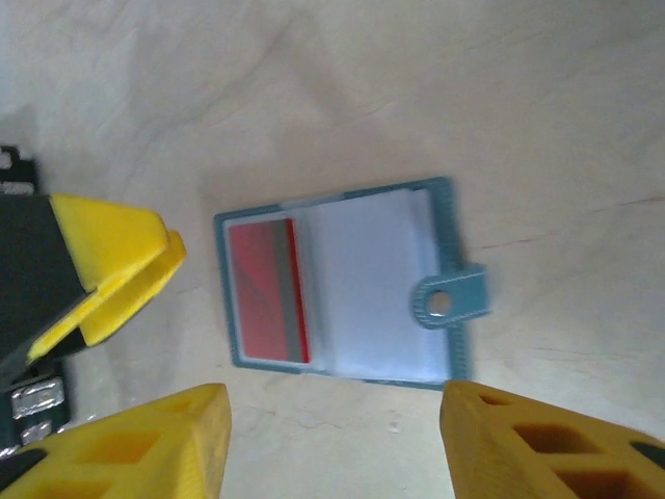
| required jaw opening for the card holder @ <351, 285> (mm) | 100 |
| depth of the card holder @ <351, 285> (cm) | 21.6 |
